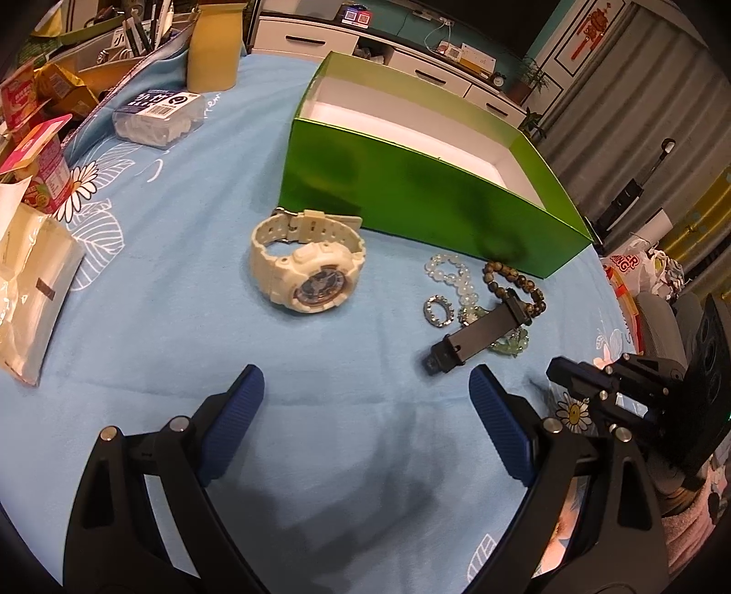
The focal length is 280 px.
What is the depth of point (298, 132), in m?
0.133
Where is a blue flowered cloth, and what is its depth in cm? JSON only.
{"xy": [366, 477], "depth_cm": 12.1}
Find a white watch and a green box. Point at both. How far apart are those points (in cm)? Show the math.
White watch: pixel (313, 279), depth ≈ 13.8 cm
Green box: pixel (384, 147), depth ≈ 14.3 cm
Offset in the image plane ≈ 8.3 cm
Depth offset = 14.3 − 13.8 = 0.5 cm
Straight-line distance = √(offset in the image plane² + depth offset²) = √(8.3² + 0.5²) = 8.3 cm
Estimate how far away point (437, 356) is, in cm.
15.7
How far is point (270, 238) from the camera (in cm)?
16.4
